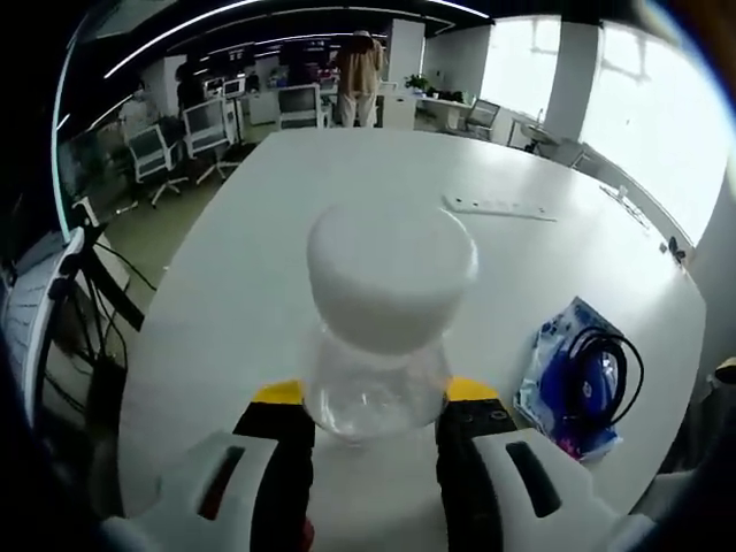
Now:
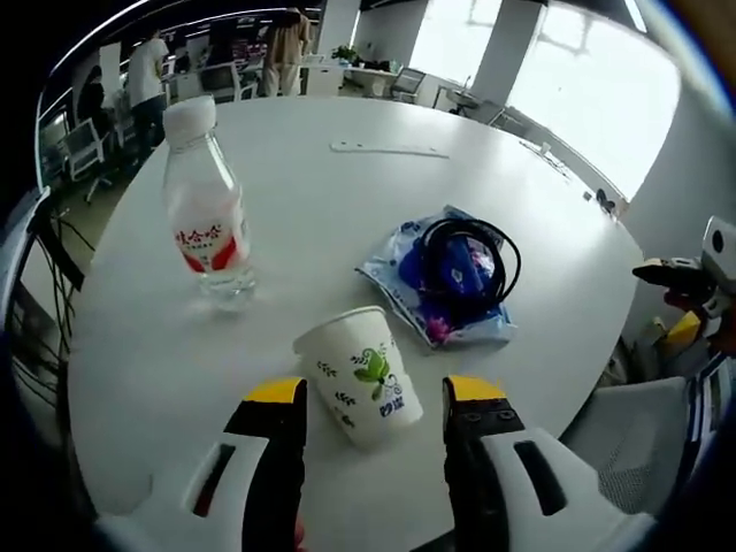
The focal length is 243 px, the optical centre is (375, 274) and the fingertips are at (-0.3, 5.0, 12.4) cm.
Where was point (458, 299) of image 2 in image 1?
[587, 420]
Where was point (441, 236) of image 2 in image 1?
[586, 353]
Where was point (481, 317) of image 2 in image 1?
[599, 435]
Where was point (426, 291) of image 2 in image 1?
[565, 417]
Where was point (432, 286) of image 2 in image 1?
[570, 410]
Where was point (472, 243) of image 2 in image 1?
[606, 356]
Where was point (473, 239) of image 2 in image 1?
[608, 353]
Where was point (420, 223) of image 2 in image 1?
[555, 324]
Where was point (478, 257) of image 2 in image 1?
[607, 368]
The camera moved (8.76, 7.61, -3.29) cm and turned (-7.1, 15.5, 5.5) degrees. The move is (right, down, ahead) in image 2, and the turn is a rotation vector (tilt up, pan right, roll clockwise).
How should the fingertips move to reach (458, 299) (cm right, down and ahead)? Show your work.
Match in image 1: (587, 420)
Lens distortion: too large to triangulate
Depth by eye: about 22.7 cm
Right of the camera: about 8.1 cm
Down from the camera: about 2.5 cm
Offset = (right, down, depth) - fingertips = (8.1, 2.5, 22.7) - (-0.3, 5.0, 12.4) = (8.4, -2.5, 10.3) cm
Between the fingers? no
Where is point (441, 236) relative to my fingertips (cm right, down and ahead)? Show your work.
Match in image 1: (586, 353)
Lens distortion: too large to triangulate
Depth by eye: about 24.9 cm
Right of the camera: about 7.0 cm
Down from the camera: about -4.0 cm
Offset = (right, down, depth) - fingertips = (7.0, -4.0, 24.9) - (-0.3, 5.0, 12.4) = (7.3, -9.0, 12.5) cm
Between the fingers? no
